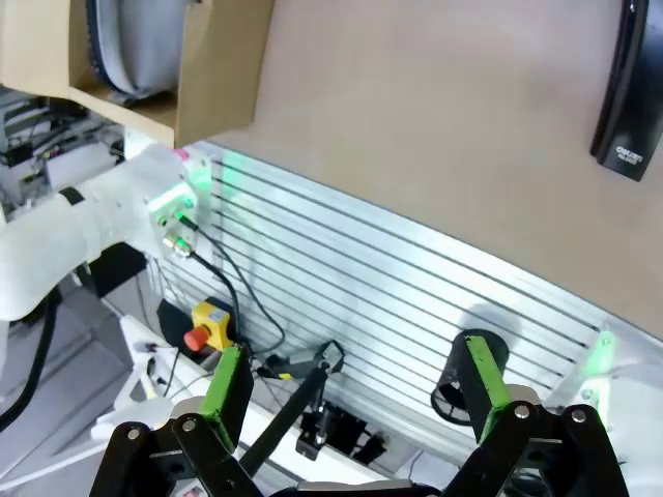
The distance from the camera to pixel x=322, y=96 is 27 centimeters.
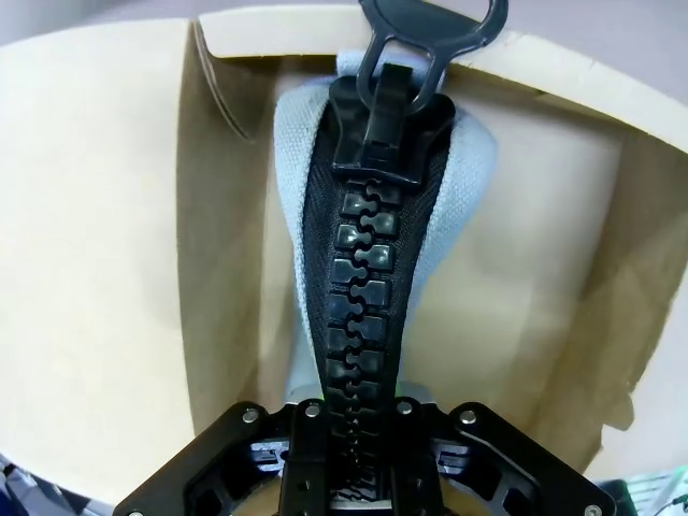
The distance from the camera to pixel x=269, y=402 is 24 centimeters.
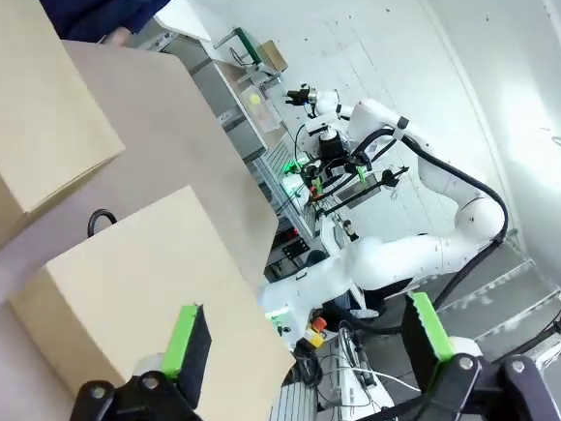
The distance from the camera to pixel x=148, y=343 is 27 centimeters.
